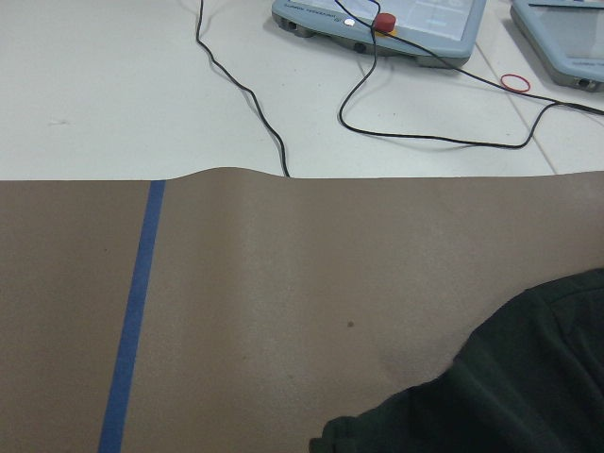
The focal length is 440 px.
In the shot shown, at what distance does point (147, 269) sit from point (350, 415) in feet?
0.466

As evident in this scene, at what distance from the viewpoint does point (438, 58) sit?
601 millimetres

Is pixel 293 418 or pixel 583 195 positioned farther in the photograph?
pixel 583 195

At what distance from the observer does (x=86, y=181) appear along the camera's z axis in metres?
0.303

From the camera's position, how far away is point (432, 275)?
0.900 feet

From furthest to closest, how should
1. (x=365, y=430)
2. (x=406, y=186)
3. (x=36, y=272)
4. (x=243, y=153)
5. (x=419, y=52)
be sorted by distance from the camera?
(x=419, y=52), (x=243, y=153), (x=406, y=186), (x=36, y=272), (x=365, y=430)

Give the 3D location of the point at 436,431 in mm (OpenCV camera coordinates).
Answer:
(65, 99, 214)

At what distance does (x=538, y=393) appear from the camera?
0.751 ft

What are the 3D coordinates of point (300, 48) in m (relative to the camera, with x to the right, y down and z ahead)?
(-0.003, -0.261, 0.634)

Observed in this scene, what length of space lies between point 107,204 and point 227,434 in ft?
0.557

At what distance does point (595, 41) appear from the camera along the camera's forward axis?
64.8cm

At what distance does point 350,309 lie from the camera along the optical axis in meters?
0.255

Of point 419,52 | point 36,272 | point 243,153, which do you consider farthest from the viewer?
point 419,52

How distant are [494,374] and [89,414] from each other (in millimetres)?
205

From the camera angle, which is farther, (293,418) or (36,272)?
(36,272)

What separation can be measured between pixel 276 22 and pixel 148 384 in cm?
60.7

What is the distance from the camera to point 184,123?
51.3 cm

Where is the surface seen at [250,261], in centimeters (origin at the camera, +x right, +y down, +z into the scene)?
(-3.2, 2.0, 27.1)

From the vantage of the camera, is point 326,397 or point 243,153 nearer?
point 326,397

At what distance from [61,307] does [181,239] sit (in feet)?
0.250

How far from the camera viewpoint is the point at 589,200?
324 millimetres

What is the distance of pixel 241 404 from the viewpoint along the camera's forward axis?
0.714ft

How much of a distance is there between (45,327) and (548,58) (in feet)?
2.236
